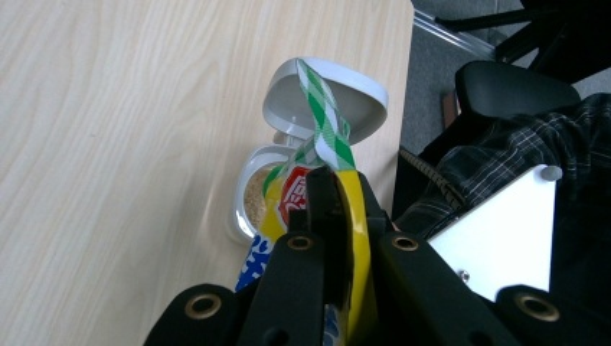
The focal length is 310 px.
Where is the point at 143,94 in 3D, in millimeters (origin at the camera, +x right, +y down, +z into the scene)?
(-162, -78, 310)

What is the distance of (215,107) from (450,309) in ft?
1.037

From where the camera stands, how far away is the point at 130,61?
312mm

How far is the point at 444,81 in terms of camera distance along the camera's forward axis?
1314 mm

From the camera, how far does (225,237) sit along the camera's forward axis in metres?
0.304

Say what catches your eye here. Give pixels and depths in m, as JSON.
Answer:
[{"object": "open white container", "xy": [257, 195], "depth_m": 0.228}]

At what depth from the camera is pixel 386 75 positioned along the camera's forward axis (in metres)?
0.412

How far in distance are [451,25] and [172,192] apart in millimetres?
1475

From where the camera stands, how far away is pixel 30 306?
9.72 inches

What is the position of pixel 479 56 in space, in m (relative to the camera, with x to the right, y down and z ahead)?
(0.789, -0.529, 1.415)

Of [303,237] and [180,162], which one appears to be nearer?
[303,237]

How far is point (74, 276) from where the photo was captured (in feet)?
0.852

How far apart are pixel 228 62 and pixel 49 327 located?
0.290 meters

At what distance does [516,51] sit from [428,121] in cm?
56.1

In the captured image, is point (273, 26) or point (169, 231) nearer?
point (169, 231)

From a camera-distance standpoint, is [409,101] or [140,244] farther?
[409,101]

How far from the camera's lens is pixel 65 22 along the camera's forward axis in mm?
302

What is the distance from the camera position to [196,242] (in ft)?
0.969
